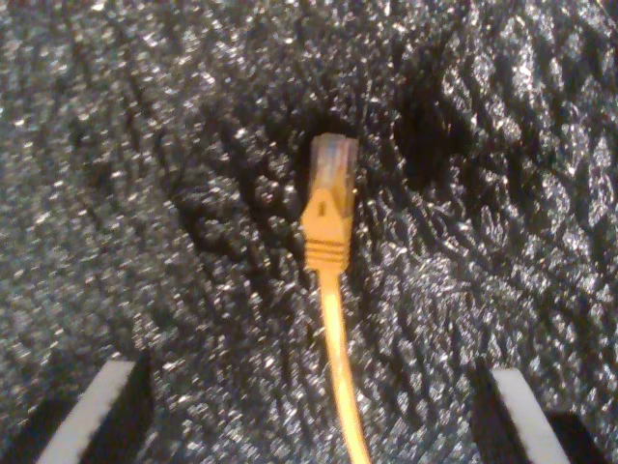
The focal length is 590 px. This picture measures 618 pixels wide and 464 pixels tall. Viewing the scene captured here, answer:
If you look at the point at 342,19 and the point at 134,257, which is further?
the point at 134,257

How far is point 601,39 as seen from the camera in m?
0.159

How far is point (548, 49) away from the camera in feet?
0.520

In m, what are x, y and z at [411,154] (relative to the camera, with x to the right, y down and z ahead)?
(0.027, -0.022, 0.167)

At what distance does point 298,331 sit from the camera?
18.9 centimetres

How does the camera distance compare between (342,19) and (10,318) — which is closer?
(342,19)

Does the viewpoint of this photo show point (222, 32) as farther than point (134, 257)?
No

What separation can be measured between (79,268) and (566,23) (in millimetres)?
151

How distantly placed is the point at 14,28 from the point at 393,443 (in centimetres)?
17.6

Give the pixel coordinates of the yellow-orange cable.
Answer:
[333,319]

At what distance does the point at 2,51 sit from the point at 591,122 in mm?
158

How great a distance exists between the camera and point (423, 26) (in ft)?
0.506

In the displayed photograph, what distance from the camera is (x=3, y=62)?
149 mm

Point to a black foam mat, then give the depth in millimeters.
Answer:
(146,193), 165 millimeters

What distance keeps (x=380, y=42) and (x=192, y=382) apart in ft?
0.397

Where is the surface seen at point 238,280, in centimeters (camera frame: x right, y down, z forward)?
(-2.4, 1.5, 17.9)

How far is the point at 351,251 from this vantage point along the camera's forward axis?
179 millimetres

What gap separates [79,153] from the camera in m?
0.159

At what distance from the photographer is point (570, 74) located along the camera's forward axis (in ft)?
0.530
